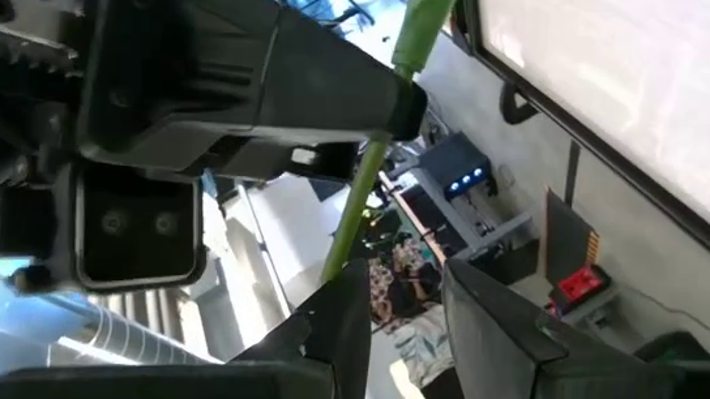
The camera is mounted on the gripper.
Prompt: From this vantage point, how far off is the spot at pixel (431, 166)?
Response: 3689 mm

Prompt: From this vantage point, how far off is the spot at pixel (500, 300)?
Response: 78 mm

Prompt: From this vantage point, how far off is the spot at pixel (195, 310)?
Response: 4231 mm

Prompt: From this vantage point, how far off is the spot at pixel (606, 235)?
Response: 2454 mm

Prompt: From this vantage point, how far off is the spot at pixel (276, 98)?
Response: 101 mm

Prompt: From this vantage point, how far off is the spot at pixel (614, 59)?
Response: 498 mm

